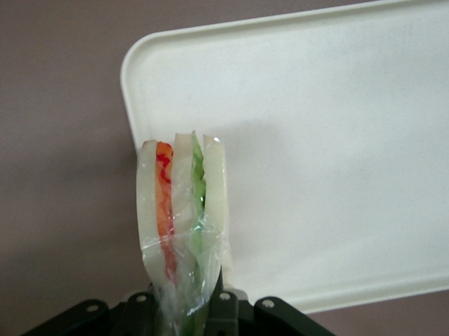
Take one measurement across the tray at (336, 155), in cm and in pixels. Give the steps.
Physical span ≈ 27.9 cm
Edge pixels: (281, 15), (323, 310)
Span in the image = √((323 - 281)² + (310 - 15)²) = 298 px
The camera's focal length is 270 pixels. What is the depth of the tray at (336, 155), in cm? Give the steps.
Distance from the camera = focal length × physical span / span in the image = 270 × 27.9 / 298 = 25.3 cm
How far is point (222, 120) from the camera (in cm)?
23.0
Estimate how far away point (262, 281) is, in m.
0.267
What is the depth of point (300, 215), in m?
0.254
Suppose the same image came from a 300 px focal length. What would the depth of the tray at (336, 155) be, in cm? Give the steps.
Distance from the camera = focal length × physical span / span in the image = 300 × 27.9 / 298 = 28.1 cm
